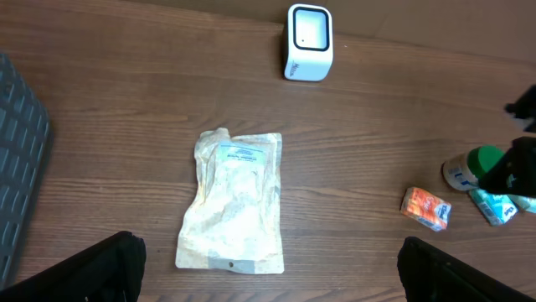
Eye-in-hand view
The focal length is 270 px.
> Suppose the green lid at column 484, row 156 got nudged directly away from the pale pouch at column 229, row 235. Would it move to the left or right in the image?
right
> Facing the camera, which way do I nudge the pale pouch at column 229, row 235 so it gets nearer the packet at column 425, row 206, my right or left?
left
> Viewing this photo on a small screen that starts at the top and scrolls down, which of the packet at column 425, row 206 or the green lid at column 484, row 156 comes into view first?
the green lid
